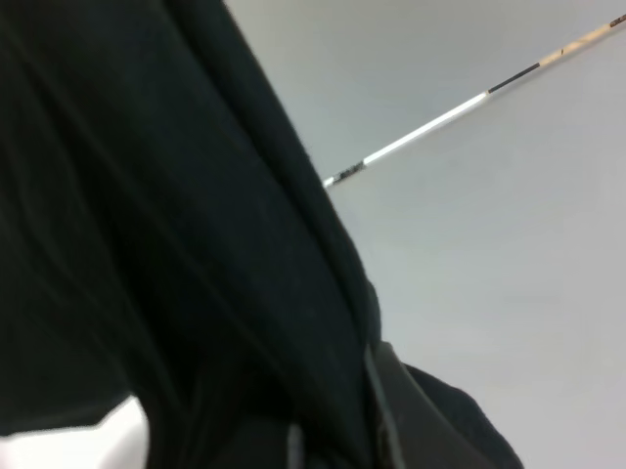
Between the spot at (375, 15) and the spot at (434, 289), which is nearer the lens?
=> The spot at (375, 15)
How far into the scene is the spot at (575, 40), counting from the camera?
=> Roughly 44.2 centimeters
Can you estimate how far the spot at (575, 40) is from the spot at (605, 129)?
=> Roughly 7.4 centimeters
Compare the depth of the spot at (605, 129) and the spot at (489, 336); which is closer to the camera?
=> The spot at (605, 129)
